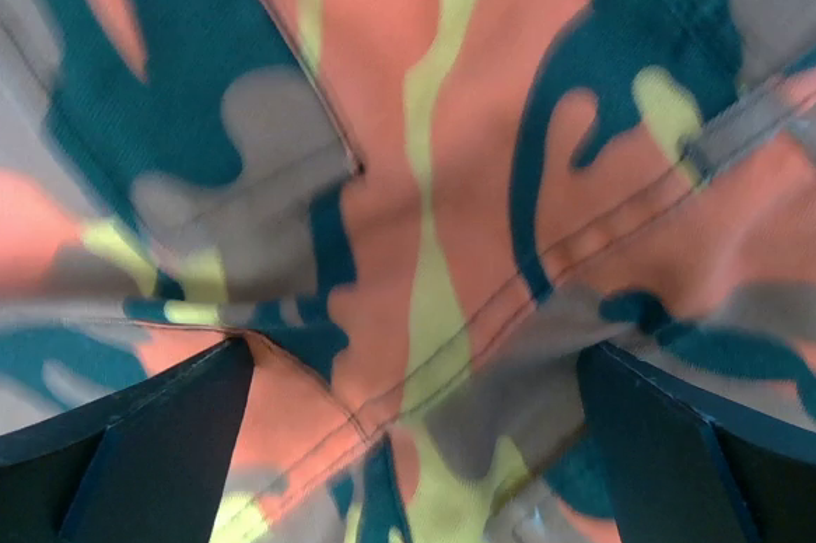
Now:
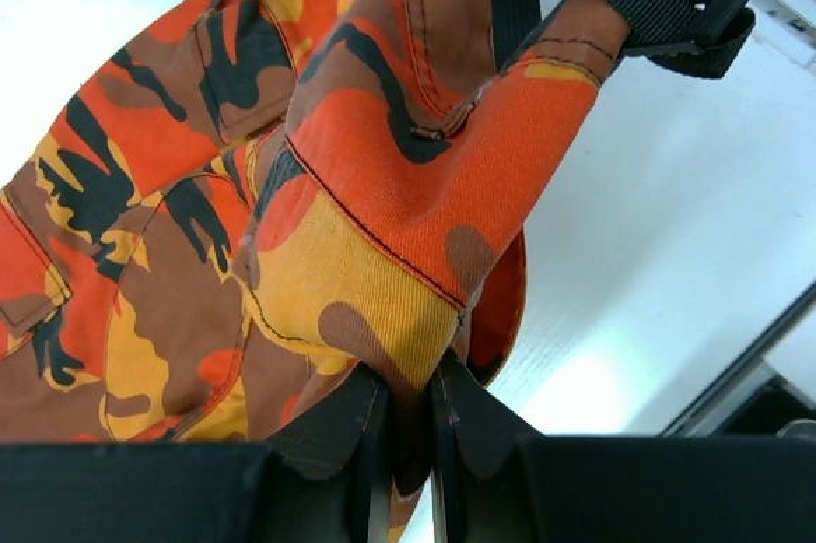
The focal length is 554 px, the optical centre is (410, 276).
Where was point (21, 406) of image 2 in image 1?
out of view
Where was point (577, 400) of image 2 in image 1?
out of view
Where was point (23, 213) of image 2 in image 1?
out of view
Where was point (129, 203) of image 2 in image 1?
out of view
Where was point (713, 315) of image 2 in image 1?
out of view
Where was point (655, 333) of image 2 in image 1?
out of view
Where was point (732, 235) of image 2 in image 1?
out of view
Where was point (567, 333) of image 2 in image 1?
out of view
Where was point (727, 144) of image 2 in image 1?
out of view
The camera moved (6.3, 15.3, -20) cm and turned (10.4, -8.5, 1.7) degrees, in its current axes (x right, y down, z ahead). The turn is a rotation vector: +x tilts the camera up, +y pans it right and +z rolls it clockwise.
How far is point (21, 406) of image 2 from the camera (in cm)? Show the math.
Same point in image 1: out of view, so can't triangulate
Estimated depth ≈ 38.0 cm
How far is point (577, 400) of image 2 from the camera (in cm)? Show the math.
Same point in image 1: out of view, so can't triangulate
Estimated depth ≈ 33.8 cm
